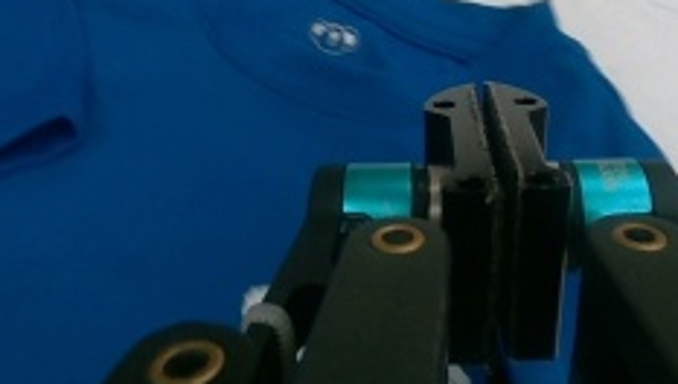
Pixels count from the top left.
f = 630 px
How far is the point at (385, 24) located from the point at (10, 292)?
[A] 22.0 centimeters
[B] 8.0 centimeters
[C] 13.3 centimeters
[C] 13.3 centimeters
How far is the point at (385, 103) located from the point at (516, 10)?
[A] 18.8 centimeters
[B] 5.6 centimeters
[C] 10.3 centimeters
[B] 5.6 centimeters
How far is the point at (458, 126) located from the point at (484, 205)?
2.0 centimeters
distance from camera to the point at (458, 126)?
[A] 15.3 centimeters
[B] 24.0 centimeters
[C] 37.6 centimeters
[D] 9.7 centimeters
[D] 9.7 centimeters
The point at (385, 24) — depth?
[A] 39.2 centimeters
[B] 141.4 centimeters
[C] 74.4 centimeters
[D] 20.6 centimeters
[D] 20.6 centimeters
